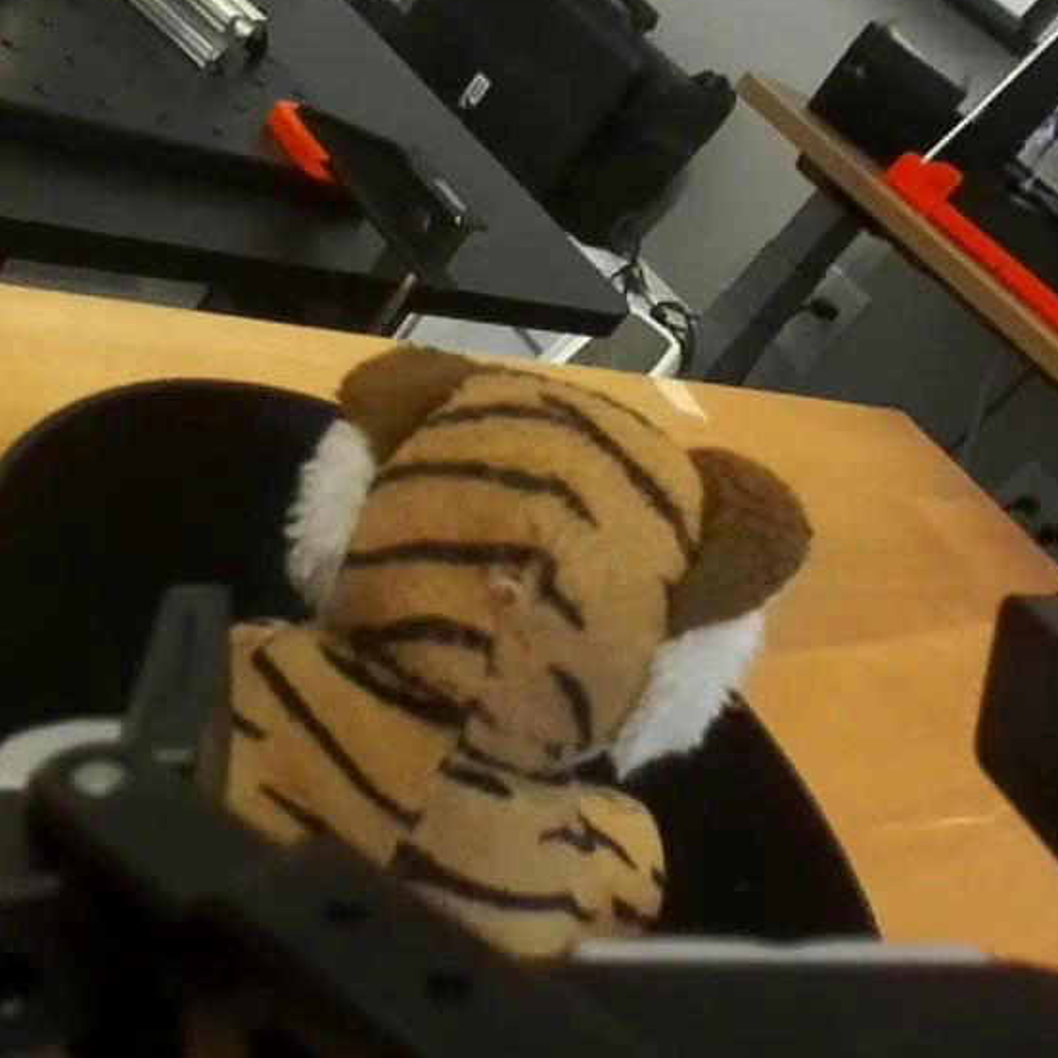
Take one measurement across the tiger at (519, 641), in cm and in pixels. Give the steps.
Physical span ≈ 6.6 cm
Edges: (288, 546), (715, 723)
Span in pixels = √((715 - 288)² + (723 - 546)²) = 462 px
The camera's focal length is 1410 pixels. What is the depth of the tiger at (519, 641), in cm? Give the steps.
Distance = focal length × physical span / span in pixels = 1410 × 6.6 / 462 = 20.1 cm
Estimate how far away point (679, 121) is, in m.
2.130
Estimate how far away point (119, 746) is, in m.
0.119
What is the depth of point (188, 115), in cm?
50.2
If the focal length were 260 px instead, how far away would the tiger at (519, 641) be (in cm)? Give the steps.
Distance = focal length × physical span / span in pixels = 260 × 6.6 / 462 = 3.7 cm
